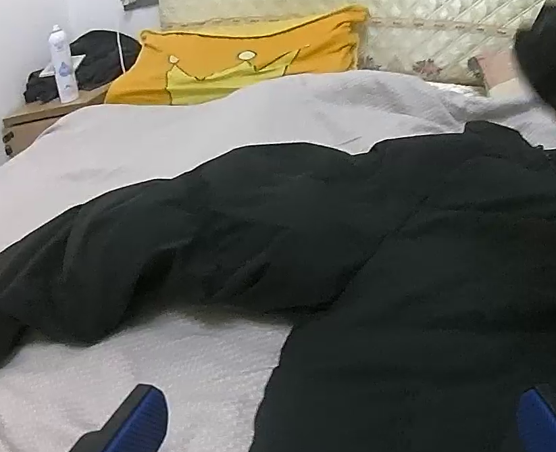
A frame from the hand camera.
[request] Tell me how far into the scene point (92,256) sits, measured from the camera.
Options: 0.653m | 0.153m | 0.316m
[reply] 0.316m
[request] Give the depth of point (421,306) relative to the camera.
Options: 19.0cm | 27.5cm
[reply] 27.5cm
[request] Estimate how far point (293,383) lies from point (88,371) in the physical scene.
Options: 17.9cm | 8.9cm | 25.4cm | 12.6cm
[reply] 17.9cm
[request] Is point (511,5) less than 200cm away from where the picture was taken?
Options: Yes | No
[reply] Yes
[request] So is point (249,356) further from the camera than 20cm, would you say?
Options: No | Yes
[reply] Yes
